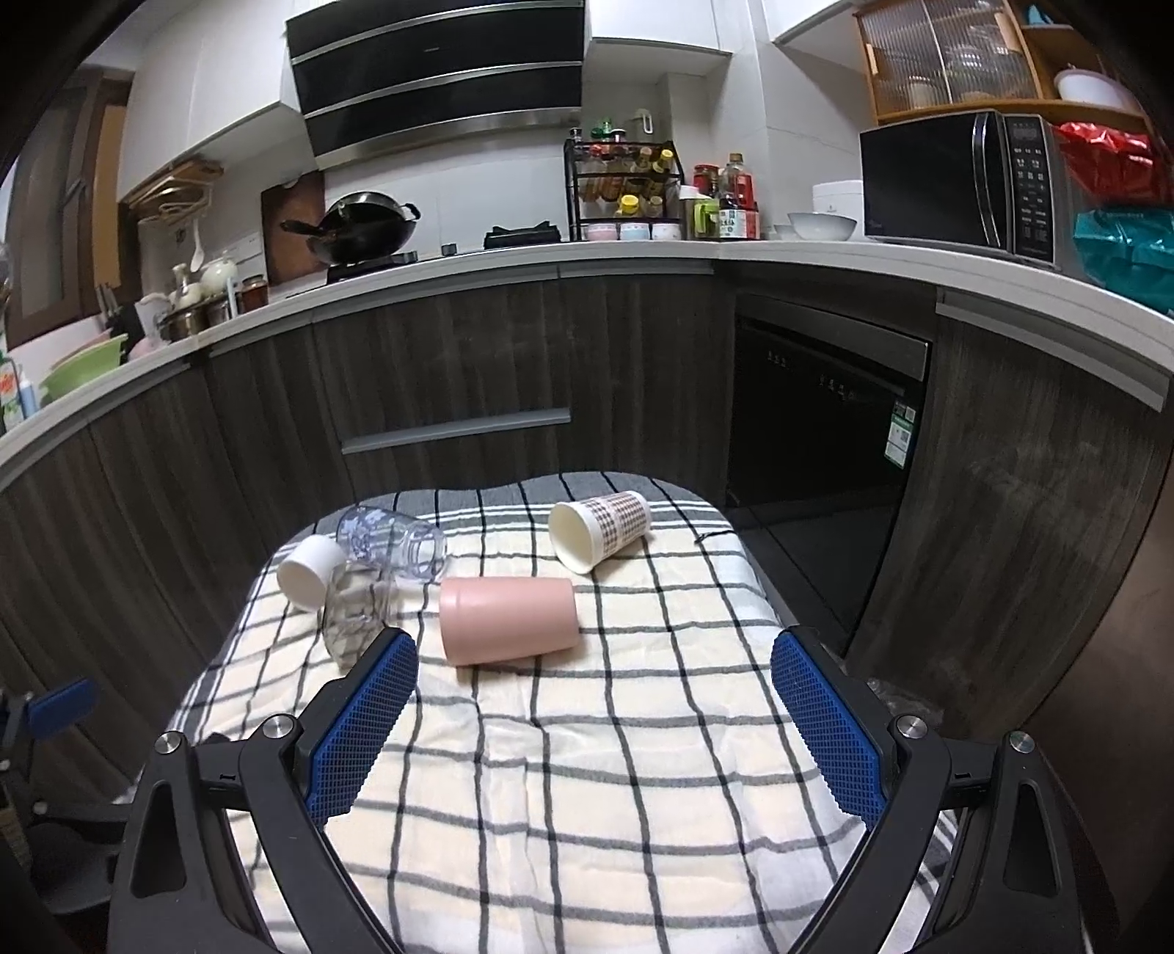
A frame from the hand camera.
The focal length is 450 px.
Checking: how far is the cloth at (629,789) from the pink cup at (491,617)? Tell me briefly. I'd say 16.7 cm.
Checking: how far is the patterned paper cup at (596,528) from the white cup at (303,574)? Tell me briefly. I'd say 31.2 cm.
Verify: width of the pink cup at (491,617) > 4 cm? yes
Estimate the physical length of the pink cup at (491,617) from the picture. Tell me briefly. Around 10.8 cm long.
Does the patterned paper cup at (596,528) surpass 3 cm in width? yes
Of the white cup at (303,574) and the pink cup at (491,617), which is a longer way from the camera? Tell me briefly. The white cup, I'd say.
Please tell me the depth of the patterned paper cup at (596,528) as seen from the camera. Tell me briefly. Estimated at 43.9 cm.
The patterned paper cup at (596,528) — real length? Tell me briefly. I make the patterned paper cup at (596,528) about 10.8 cm.
